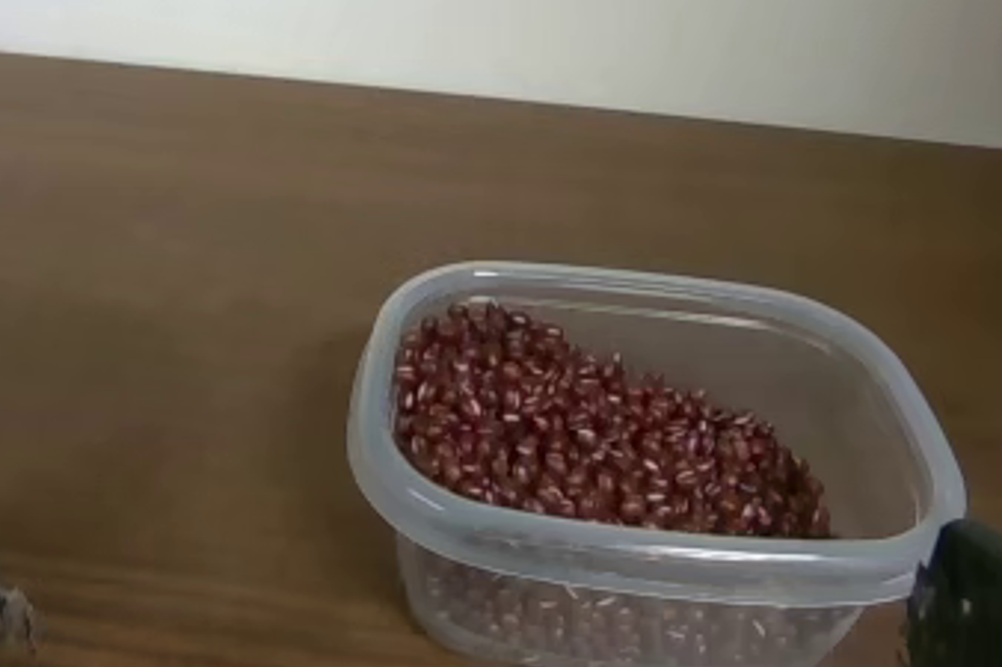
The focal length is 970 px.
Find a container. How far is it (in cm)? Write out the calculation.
Pixel: (555, 594)
Edge pixels: (349, 447), (965, 508)
Span in pixels = √((965 − 349)² + (508 − 447)²) = 619 px
Actual span ≈ 15.6 cm
Distance from the camera = focal length × actual span / span in pixels = 970 × 15.6 / 619 = 24.4 cm
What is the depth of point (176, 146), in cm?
52.9
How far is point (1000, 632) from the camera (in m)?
0.08
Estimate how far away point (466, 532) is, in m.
0.22
